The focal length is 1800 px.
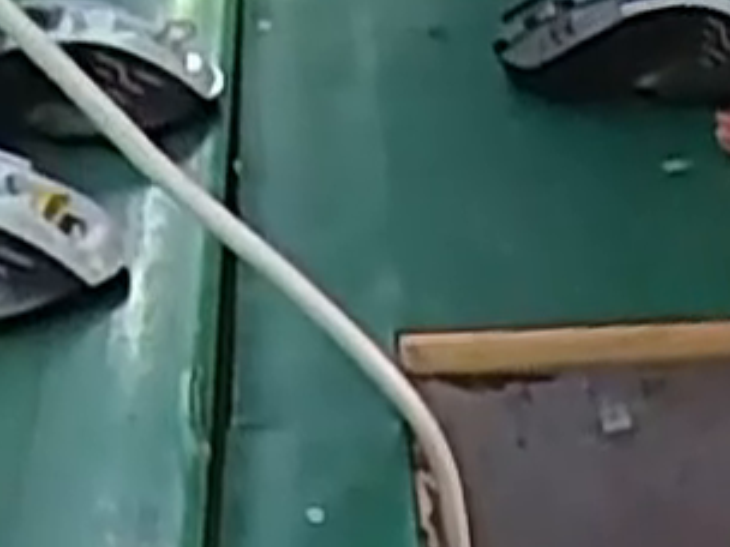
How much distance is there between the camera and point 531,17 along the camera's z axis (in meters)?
0.740

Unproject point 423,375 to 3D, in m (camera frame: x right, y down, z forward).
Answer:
(0.019, 0.033, 0.583)

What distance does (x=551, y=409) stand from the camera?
600 mm

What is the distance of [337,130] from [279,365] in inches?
7.79

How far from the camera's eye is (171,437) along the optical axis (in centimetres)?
54.4

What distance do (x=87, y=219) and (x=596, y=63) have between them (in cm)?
21.5

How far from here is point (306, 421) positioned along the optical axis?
20.86 inches

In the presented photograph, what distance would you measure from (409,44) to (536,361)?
23.3 centimetres

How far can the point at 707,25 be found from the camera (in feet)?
2.372

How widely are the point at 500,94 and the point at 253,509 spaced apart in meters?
0.274

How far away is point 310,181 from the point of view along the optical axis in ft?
2.229

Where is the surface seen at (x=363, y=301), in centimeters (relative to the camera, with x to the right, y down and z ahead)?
(0.0, 0.9, 59.5)

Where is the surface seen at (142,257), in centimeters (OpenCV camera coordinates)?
(-7.3, -0.5, 62.9)

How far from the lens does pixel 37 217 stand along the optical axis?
60.2 cm

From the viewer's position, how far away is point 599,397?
59.7 cm

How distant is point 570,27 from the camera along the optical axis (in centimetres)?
73.0
